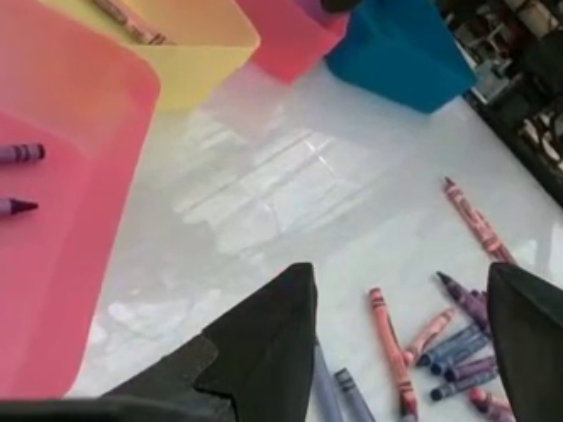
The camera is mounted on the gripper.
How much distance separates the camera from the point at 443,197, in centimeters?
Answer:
57.5 cm
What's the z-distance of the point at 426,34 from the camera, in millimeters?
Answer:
721 mm
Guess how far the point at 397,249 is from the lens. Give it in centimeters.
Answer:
46.3 cm
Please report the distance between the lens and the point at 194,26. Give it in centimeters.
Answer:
41.3 cm
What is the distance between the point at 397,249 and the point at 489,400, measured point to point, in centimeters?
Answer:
13.9 cm
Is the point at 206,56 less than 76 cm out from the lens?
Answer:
yes
